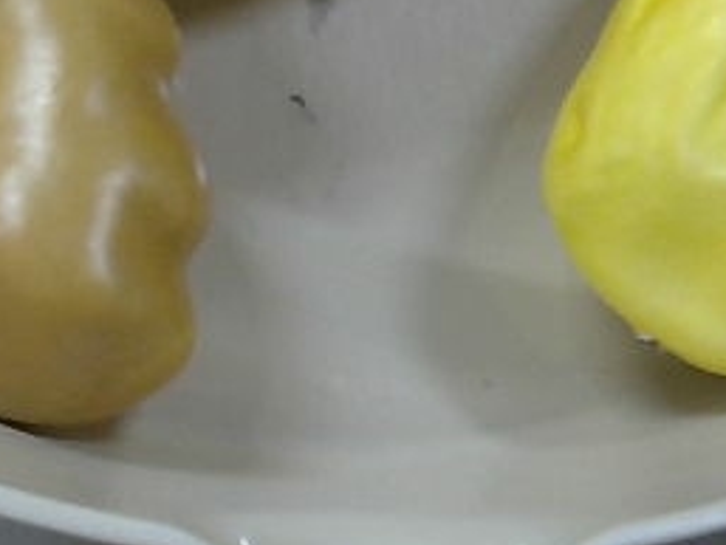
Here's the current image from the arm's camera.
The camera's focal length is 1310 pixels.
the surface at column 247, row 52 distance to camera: 21.8 cm
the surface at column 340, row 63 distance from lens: 21.9 cm
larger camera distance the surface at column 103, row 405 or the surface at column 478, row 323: the surface at column 478, row 323
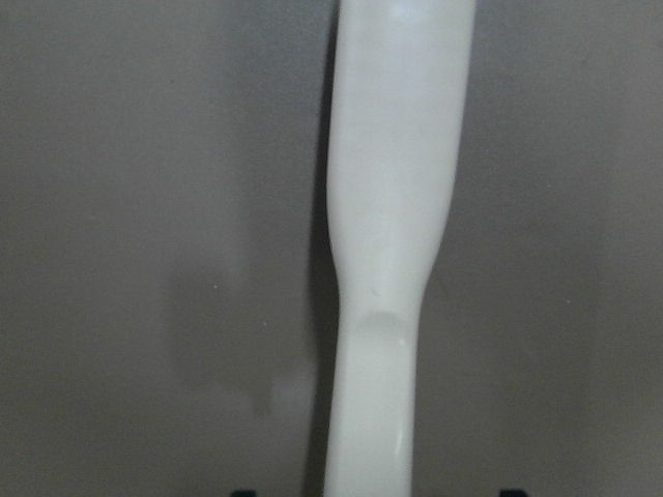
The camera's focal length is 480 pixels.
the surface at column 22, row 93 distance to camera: 19.7 cm
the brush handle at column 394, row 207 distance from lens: 14.8 cm
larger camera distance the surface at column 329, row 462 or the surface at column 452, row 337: the surface at column 452, row 337
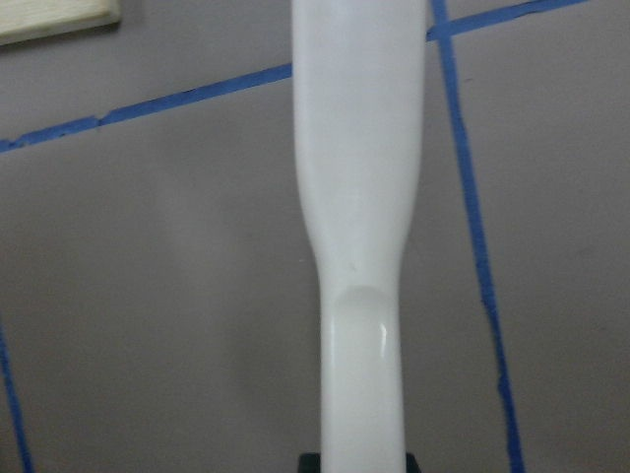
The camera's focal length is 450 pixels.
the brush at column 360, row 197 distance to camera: 13.4 cm
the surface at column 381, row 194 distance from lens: 13.5 cm
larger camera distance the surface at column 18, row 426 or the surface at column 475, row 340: the surface at column 18, row 426
